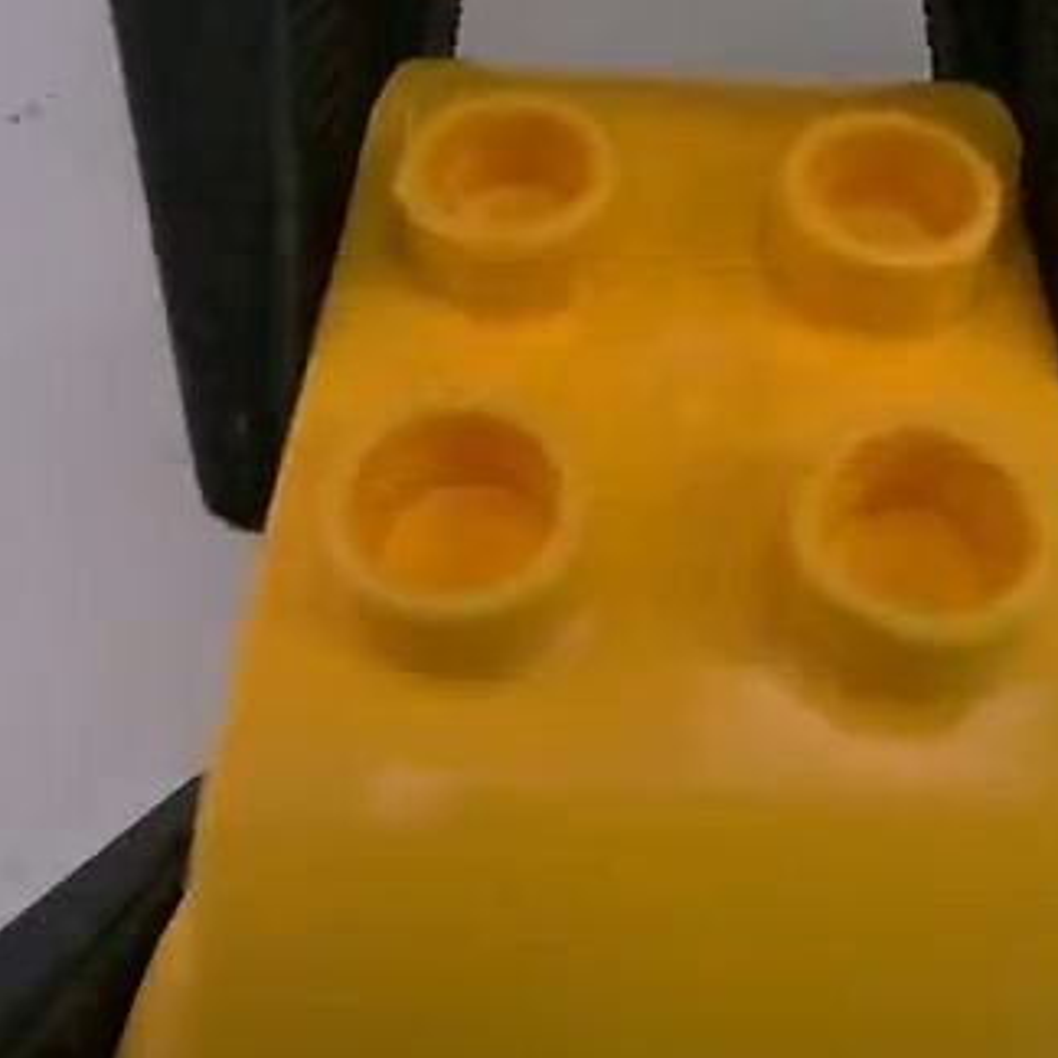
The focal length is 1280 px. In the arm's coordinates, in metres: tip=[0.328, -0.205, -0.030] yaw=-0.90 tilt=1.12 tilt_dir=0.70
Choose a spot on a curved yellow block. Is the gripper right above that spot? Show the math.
Curved yellow block: pixel (674, 785)
Spot straight below the gripper: (655, 834)
Offset right in the image ≈ 0.004 m
Offset up in the image ≈ -0.012 m, ignoring height (the point only appears above the landing spot because of the viewpoint)
Image right, in the arm's axes = (cos(yaw), sin(yaw)) = (cos(-0.90), sin(-0.90)) = (0.622, -0.783)
Image up, in the arm's axes = (-sin(yaw), cos(yaw)) = (0.783, 0.622)
Move = offset right × image right + offset up × image up = 0.004 × (0.622, -0.783) + (-0.012) × (0.783, 0.622) = (-0.007, -0.011) m
Target = tip + move = (0.328, -0.205) + (-0.007, -0.011) = (0.321, -0.216) m
Distance to move = √((-0.007)² + (-0.011)²) = 0.013 m
Lined up (within 0.02 m)? 0.013 < 0.02, so yes
